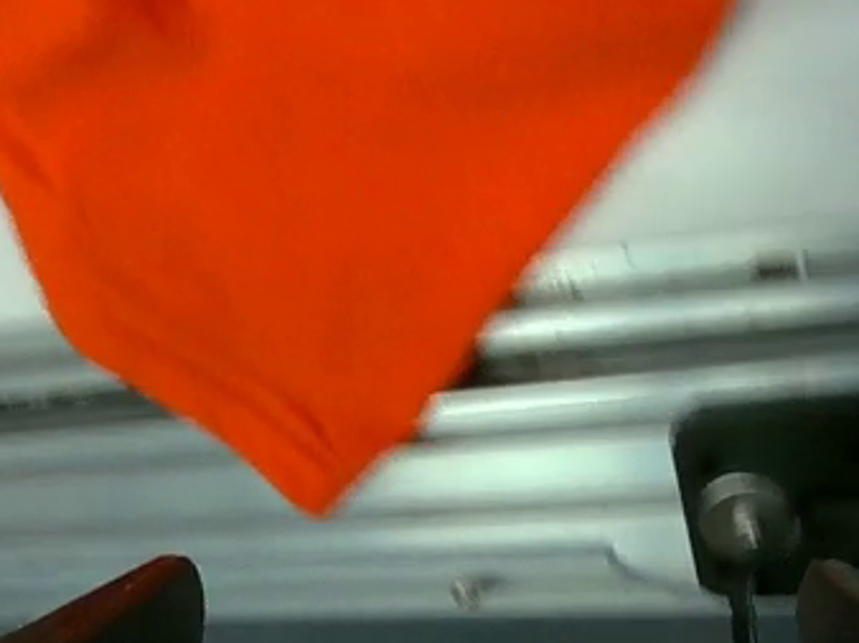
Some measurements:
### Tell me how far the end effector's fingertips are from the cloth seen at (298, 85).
15.9cm

